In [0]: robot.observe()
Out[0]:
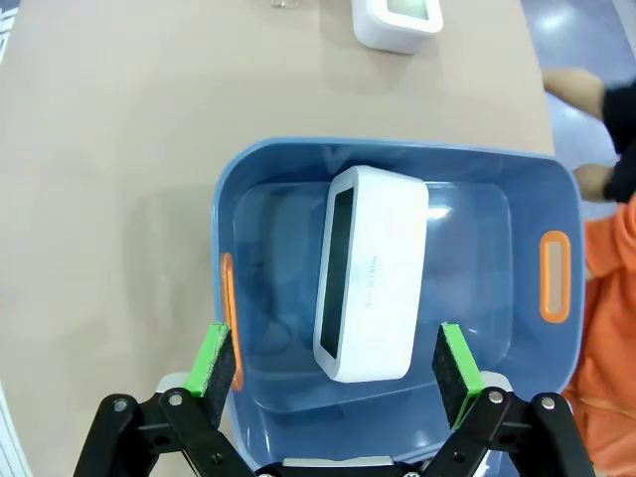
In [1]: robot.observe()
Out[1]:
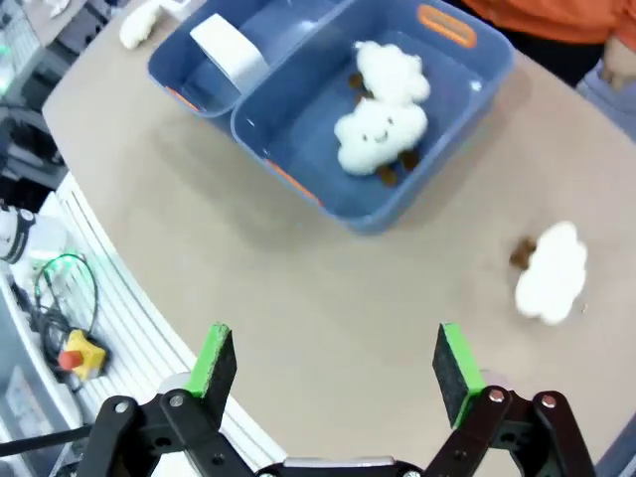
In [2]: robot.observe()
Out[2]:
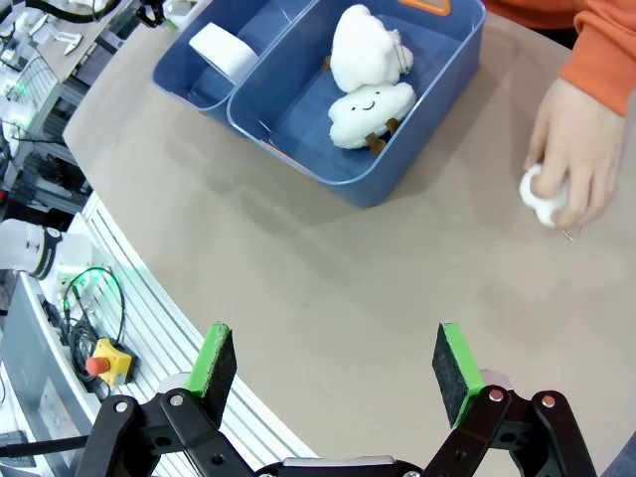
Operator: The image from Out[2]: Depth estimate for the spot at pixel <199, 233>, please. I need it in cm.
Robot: The spot at pixel <199, 233> sits about 47.9 centimetres away.
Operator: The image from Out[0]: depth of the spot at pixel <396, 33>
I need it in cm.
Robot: The depth is 26.5 centimetres.
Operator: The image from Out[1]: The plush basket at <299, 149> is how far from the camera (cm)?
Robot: Somewhere near 43.0 centimetres.
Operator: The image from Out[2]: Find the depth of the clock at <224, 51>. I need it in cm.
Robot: The clock at <224, 51> sits about 42.7 centimetres away.
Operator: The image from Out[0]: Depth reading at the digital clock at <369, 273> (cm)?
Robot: It's roughly 20.4 centimetres from the lens.
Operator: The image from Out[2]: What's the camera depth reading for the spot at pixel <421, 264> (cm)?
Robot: The camera is 36.7 centimetres from the spot at pixel <421, 264>.
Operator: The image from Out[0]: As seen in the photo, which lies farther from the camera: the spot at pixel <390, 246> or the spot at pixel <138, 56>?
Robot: The spot at pixel <138, 56> is further.
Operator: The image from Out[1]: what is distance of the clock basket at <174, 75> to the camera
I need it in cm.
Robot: Roughly 47.3 centimetres from the viewpoint.
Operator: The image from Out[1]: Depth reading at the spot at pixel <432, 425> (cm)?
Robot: 34.2 centimetres.
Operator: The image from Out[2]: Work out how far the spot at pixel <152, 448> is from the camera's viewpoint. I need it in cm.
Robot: I'd estimate 9.0 centimetres.
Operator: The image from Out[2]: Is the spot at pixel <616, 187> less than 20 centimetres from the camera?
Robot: no
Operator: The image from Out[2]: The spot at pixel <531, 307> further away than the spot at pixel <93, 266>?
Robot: no
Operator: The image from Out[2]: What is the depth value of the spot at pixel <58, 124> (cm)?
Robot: Somewhere near 179.0 centimetres.
